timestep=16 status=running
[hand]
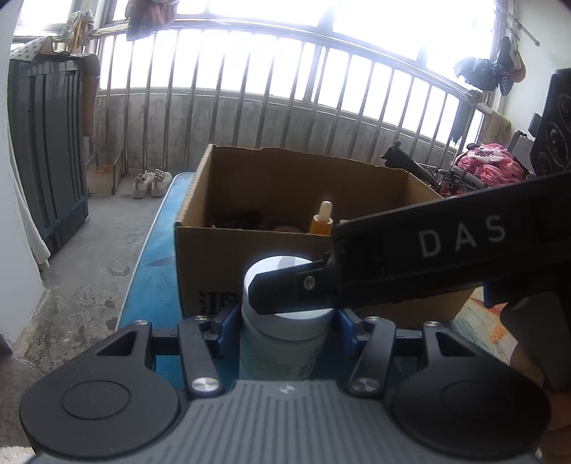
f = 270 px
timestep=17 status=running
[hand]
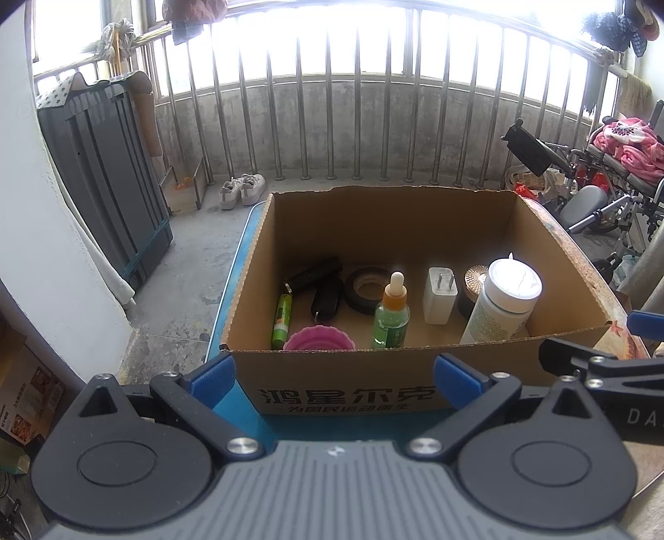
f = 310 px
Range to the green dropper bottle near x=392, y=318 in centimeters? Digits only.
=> 29
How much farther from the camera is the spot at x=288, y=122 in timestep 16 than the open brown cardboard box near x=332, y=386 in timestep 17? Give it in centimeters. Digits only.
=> 143
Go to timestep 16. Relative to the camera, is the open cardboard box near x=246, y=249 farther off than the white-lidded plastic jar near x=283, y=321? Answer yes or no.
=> yes
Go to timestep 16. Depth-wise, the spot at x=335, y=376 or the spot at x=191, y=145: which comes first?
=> spot at x=335, y=376
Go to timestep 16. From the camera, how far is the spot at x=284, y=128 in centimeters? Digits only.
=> 168
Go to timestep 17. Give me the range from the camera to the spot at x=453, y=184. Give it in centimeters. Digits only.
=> 168
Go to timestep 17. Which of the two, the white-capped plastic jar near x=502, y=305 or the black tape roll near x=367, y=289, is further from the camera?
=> black tape roll
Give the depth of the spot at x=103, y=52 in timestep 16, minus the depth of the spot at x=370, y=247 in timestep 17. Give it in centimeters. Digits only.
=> 90
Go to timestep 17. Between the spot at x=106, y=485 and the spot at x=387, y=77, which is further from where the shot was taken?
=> spot at x=387, y=77
